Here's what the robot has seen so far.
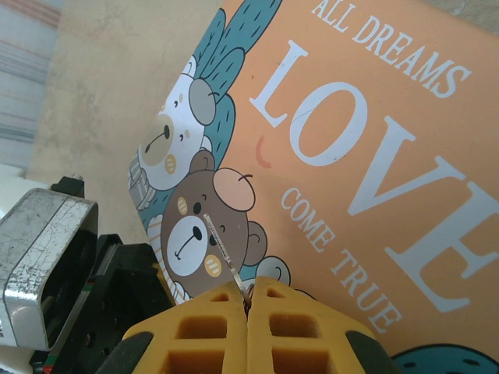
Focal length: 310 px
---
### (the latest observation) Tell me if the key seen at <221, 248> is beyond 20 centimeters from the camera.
no

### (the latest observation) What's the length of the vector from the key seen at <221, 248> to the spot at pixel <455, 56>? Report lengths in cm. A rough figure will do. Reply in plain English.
The estimated distance from the spot at pixel <455, 56> to the key seen at <221, 248> is 9 centimeters.

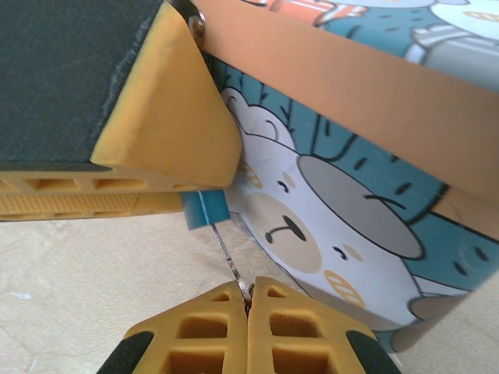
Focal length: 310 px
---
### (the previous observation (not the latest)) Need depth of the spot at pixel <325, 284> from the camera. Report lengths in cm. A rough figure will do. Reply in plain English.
The z-distance from the camera to the spot at pixel <325, 284> is 8 centimeters.

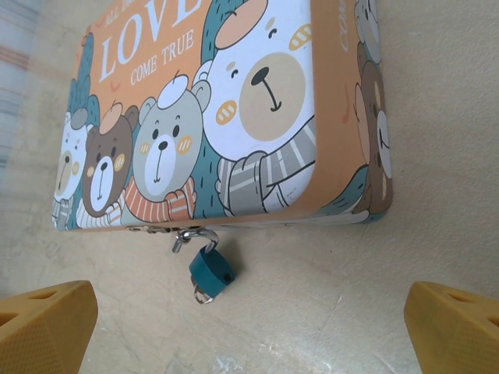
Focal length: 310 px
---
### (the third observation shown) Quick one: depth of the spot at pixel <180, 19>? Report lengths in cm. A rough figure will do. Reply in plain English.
Seen from the camera, the spot at pixel <180, 19> lies at a depth of 12 centimeters.

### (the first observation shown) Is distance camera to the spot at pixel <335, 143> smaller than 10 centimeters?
yes

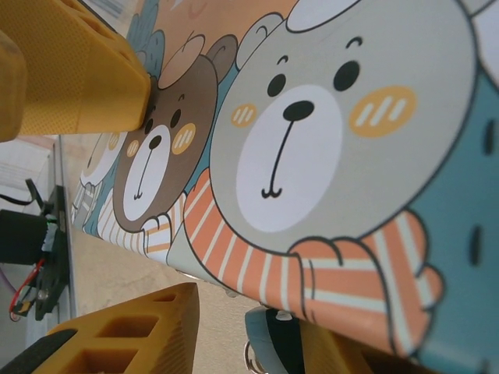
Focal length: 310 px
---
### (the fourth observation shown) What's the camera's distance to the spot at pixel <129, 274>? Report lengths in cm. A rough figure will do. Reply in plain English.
The distance between the lens and the spot at pixel <129, 274> is 22 centimeters.

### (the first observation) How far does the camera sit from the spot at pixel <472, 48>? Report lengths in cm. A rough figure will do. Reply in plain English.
The spot at pixel <472, 48> sits 6 centimeters from the camera.

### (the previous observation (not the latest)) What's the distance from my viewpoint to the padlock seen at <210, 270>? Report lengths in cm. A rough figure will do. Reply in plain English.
Seen from the camera, the padlock seen at <210, 270> lies at a depth of 16 centimeters.

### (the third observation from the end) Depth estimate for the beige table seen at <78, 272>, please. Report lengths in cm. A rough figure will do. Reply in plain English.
The scene depth at the beige table seen at <78, 272> is 17 centimeters.

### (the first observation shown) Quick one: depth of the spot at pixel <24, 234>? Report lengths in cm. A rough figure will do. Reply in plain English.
Along the camera's viewing axis, the spot at pixel <24, 234> is 10 centimeters out.

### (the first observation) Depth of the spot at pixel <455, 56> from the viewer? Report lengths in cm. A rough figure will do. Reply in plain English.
Measured from the camera, the spot at pixel <455, 56> is 7 centimeters away.

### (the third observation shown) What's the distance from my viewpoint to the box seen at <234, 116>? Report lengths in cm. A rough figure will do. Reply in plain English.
The box seen at <234, 116> lies at roughly 9 centimeters from the camera.

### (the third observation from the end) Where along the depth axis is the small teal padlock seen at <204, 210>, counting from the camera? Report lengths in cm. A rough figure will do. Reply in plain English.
The range from the camera to the small teal padlock seen at <204, 210> is 9 centimeters.

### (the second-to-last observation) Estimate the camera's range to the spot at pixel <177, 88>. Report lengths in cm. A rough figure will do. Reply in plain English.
The spot at pixel <177, 88> is at a depth of 11 centimeters.

